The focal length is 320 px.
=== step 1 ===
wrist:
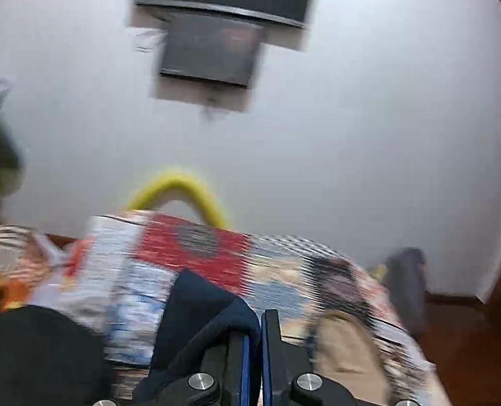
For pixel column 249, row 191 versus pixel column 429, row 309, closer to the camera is pixel column 249, row 191.
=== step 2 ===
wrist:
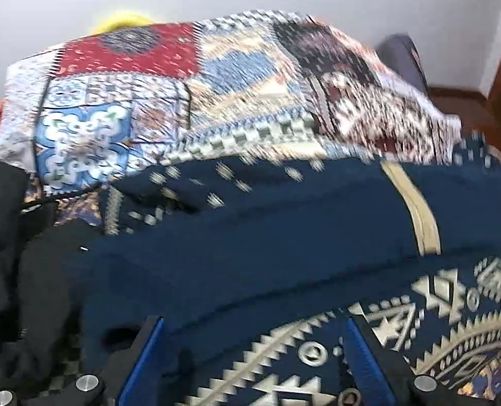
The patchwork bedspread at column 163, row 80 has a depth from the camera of 0.45 m.
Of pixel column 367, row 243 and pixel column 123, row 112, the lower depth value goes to pixel column 367, row 243.
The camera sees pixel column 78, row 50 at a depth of 0.42 m.
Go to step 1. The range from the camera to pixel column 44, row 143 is 1.25 m.
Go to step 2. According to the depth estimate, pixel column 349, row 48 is 0.52 m from the camera.
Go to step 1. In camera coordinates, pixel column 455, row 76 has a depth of 1.27 m.
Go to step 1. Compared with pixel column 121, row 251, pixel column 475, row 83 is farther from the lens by 0.74 m.
